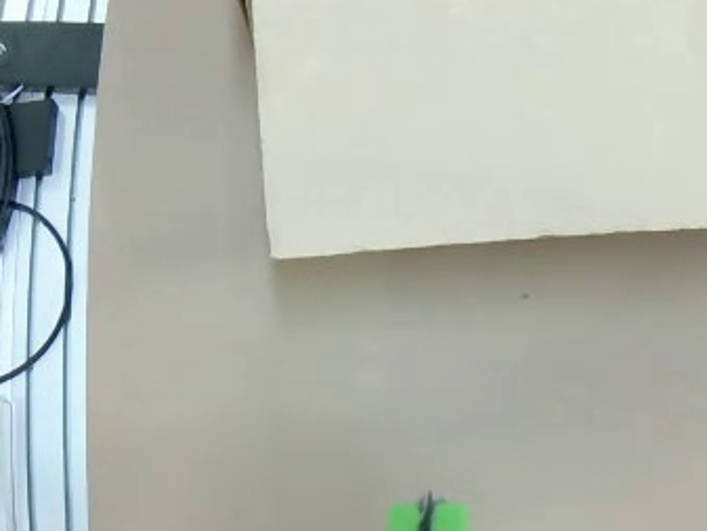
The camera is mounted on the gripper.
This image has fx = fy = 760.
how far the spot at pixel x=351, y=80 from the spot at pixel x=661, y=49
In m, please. Straight line: 0.142 metres.
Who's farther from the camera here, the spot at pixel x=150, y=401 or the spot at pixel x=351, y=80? The spot at pixel x=150, y=401 is the more distant one.
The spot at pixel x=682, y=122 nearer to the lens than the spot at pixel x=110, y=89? yes
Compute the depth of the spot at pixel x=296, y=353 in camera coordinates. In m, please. Its depth is about 0.380 metres.
